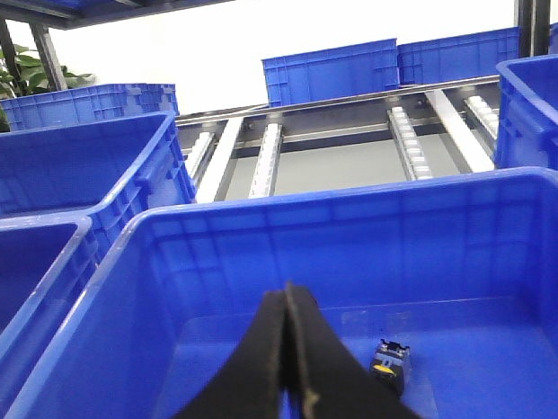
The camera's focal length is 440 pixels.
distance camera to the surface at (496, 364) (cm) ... 42.7
